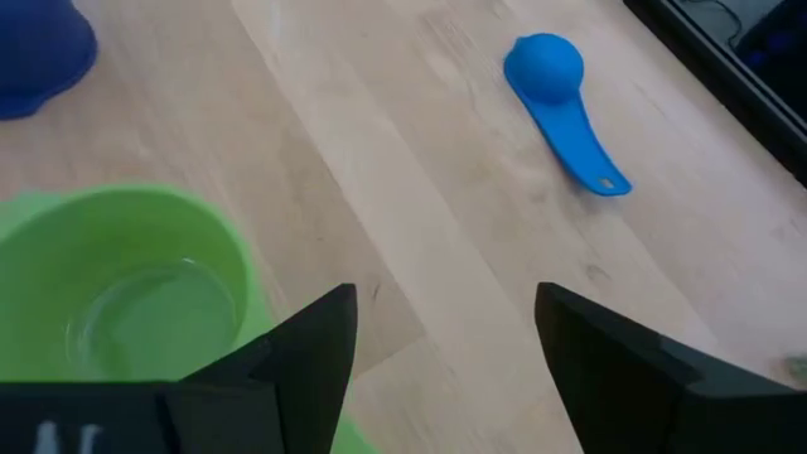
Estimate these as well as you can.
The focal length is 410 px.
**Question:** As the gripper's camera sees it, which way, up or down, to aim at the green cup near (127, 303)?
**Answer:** Down, in the image.

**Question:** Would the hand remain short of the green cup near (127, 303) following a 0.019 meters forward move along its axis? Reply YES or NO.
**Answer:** YES

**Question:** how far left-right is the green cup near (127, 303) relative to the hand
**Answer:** About 0.121 meters to the left, I think.

